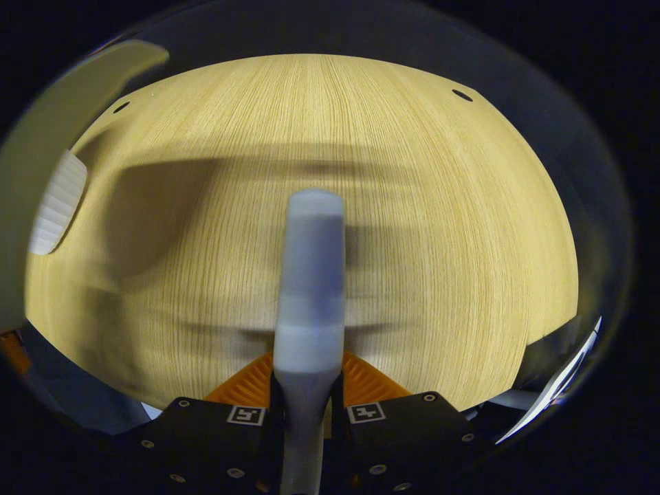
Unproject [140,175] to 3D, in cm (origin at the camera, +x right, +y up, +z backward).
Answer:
(-20.9, 9.7, -16.7)

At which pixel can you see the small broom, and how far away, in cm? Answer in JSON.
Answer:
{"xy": [307, 276], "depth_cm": 11.0}

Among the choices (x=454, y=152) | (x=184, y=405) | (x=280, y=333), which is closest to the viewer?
(x=184, y=405)

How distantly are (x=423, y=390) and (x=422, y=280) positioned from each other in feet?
0.34

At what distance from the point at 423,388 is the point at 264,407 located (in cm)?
13.4

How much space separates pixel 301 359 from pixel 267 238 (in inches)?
3.96

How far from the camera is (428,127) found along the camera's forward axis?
223 mm

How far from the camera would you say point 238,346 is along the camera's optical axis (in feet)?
0.43

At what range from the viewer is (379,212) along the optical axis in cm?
17.4

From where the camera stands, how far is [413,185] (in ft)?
0.61

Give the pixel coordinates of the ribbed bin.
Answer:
(57, 203)

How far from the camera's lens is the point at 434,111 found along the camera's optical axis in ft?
0.80

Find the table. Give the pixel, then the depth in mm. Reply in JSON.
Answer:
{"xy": [442, 241], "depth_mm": 171}

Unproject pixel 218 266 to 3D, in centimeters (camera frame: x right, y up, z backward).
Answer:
(-8.2, -1.6, -14.7)

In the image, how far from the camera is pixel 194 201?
0.534ft

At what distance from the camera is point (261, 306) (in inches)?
5.61

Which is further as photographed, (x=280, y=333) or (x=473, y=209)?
(x=473, y=209)

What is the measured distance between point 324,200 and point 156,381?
217mm

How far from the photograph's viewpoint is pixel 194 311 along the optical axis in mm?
134

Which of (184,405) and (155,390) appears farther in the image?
(155,390)
